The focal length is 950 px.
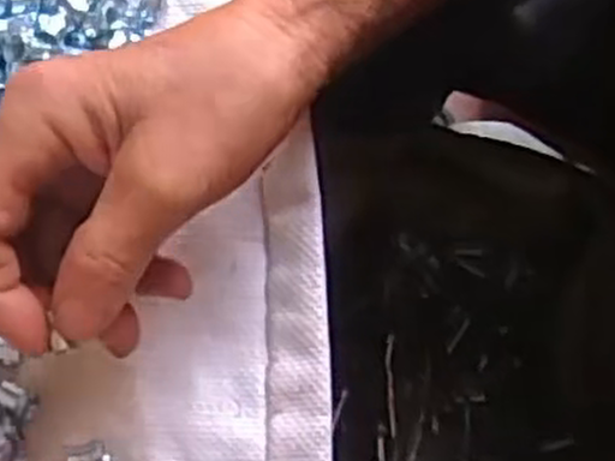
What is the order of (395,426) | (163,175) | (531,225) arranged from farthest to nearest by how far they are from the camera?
1. (395,426)
2. (531,225)
3. (163,175)

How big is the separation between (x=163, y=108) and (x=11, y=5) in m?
0.13

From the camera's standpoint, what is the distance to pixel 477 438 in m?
0.67

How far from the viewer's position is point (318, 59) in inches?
10.97

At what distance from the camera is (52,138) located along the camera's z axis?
25.5cm

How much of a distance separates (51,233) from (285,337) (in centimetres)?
8.8

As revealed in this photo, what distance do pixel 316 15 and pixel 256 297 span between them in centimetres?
11.0

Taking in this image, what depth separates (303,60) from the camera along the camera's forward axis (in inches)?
10.83

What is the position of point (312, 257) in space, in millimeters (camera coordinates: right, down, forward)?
(2, 9, 335)

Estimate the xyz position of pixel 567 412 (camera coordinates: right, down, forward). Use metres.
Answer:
(0.174, 0.121, 0.683)

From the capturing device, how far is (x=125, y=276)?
0.856 ft

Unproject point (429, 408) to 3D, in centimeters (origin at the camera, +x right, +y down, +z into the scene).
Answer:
(8.1, 12.0, 67.7)

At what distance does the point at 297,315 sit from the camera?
331 mm

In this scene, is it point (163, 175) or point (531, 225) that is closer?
point (163, 175)

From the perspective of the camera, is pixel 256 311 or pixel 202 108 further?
pixel 256 311

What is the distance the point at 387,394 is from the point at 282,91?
0.42 metres

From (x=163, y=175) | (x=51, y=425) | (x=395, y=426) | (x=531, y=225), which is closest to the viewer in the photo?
(x=163, y=175)

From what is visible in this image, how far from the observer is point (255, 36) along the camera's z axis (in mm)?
270

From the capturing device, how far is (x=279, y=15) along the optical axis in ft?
0.90

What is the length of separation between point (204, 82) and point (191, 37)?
1.7 centimetres

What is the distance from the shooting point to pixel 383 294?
0.69 m

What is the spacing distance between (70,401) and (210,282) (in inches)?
2.46

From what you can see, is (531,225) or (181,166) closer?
(181,166)
